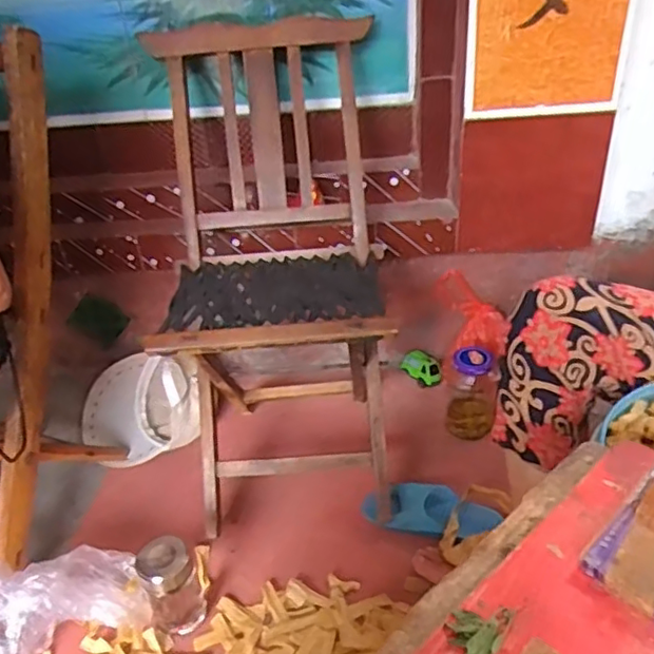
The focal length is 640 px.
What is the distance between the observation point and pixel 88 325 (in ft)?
4.333

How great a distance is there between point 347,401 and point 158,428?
15.47 inches

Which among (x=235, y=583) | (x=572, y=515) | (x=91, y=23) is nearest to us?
(x=572, y=515)

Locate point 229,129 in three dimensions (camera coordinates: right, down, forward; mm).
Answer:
(-161, -327, 1066)

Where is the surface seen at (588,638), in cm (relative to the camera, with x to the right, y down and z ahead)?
(18.8, 22.5, 46.1)

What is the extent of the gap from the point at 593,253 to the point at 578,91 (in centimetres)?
35.9

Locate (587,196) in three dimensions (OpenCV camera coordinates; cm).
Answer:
(45.3, -22.7, 112.5)

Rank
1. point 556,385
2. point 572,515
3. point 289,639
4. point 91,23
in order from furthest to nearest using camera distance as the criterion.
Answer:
point 91,23, point 289,639, point 556,385, point 572,515

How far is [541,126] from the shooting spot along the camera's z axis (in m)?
1.073

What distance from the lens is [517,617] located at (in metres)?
0.481

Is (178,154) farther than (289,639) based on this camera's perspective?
Yes

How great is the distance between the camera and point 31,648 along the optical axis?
0.872 m

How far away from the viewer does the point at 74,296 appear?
4.247ft

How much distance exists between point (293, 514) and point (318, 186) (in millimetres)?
583

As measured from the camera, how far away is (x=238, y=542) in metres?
1.068

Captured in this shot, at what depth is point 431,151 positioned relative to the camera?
1.154 m

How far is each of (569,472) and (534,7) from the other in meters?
0.708

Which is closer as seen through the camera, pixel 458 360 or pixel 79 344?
pixel 458 360

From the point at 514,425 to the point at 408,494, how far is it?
0.291 m

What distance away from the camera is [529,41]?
0.982 metres

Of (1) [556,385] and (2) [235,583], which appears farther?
(2) [235,583]

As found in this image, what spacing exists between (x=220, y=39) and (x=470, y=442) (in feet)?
2.770

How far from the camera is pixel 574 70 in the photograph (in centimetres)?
100.1
